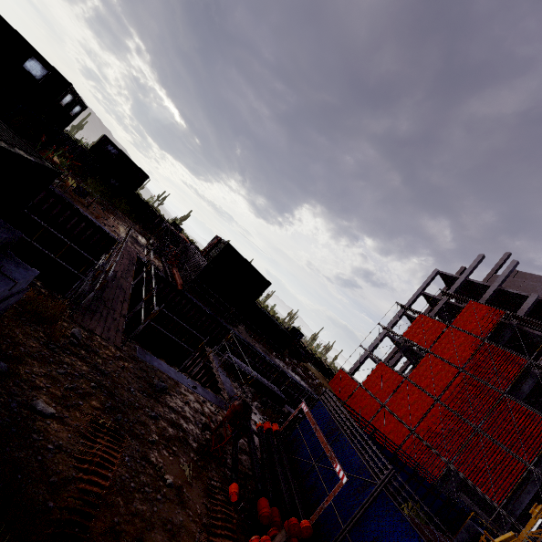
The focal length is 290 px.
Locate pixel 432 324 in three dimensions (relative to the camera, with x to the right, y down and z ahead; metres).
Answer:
(19.56, 6.46, 35.62)

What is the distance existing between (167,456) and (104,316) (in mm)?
4562

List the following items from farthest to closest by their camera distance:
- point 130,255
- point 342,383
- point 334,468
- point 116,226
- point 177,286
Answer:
point 342,383
point 116,226
point 177,286
point 130,255
point 334,468

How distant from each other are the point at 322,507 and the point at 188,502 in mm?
2971

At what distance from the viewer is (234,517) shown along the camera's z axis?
5.70 metres

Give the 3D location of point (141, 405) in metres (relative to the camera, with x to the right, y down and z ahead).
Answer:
(-2.83, 2.95, 6.40)

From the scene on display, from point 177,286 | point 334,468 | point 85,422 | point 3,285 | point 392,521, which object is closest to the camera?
point 3,285

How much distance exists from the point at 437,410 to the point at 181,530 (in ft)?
105

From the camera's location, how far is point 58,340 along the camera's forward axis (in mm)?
5912

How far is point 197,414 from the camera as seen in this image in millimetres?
7929

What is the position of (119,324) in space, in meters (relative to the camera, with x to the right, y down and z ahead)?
(-4.57, 1.62, 8.79)

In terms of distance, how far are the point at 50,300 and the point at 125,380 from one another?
8.15 ft

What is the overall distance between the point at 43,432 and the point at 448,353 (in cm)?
3671

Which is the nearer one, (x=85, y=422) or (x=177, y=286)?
(x=85, y=422)

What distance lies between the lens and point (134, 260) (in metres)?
17.3

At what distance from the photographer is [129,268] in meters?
14.9

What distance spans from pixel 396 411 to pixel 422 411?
2.64m

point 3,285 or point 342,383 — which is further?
point 342,383

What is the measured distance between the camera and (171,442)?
20.2 ft

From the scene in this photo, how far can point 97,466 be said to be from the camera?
14.0 ft

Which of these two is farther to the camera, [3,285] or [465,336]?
[465,336]

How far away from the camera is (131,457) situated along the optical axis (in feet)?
16.4

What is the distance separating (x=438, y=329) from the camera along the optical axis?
34717mm
